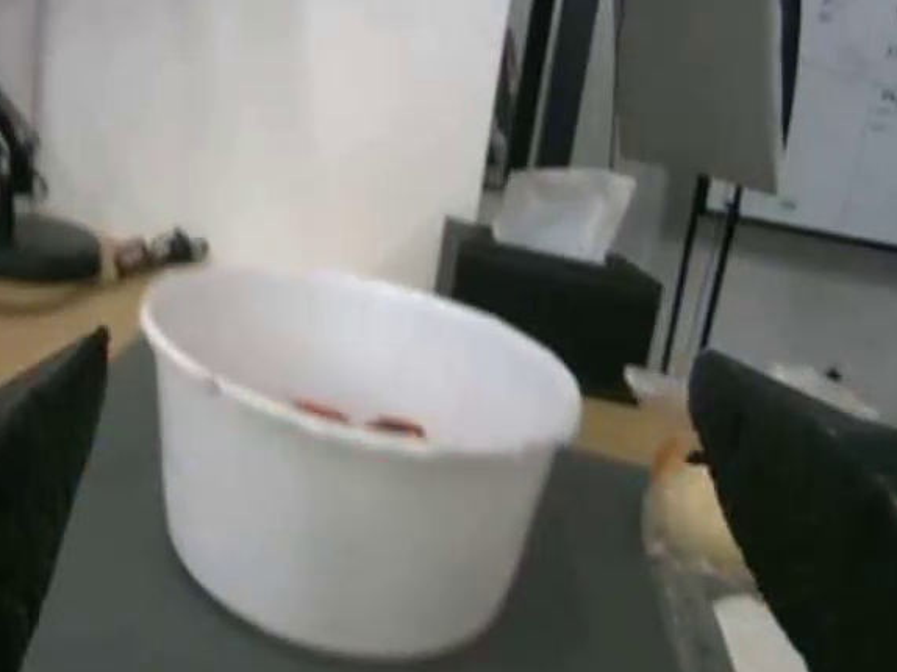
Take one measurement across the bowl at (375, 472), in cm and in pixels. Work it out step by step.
Real size: about 18.1 cm
Endpoints: (160, 417), (534, 513)
Apparent size = sqrt((534 - 160)^2 + (513 - 417)^2) = 386 px
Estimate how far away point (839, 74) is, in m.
2.747
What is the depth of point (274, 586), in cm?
34.1
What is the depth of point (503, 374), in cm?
45.5
